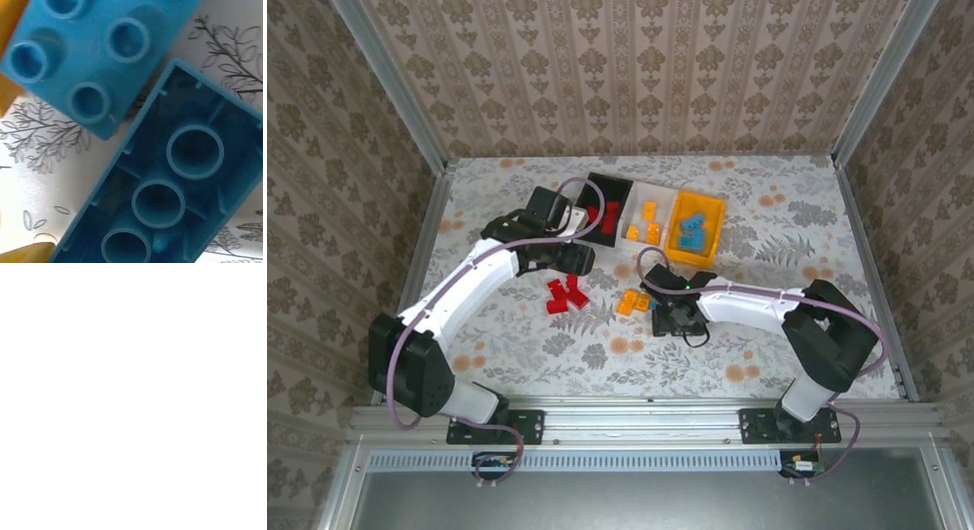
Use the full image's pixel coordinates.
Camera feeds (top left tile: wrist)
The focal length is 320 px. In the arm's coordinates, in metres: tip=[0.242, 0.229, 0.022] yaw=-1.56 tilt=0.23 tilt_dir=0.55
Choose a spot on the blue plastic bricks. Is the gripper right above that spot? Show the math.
Blue plastic bricks: at (165, 199)
Where the gripper would land: (163, 255)
Offset right in the image: about 0.001 m
Offset up in the image: about 0.020 m
Image right, in the arm's axes = (cos(yaw), sin(yaw)) = (cos(-1.56), sin(-1.56)) = (0.011, -1.000)
Image up, in the arm's axes = (-sin(yaw), cos(yaw)) = (1.000, 0.011)
Move = offset right * image right + offset up * image up = 0.001 * (0.011, -1.000) + 0.020 * (1.000, 0.011) = (0.020, -0.001) m
New position = tip + move = (0.242, 0.229) + (0.020, -0.001) = (0.262, 0.228) m
Length of the move = sqrt(0.020^2 + (-0.001)^2) = 0.02002 m
Lined up (within 0.02 m)? 0.02002 >= 0.02, so no
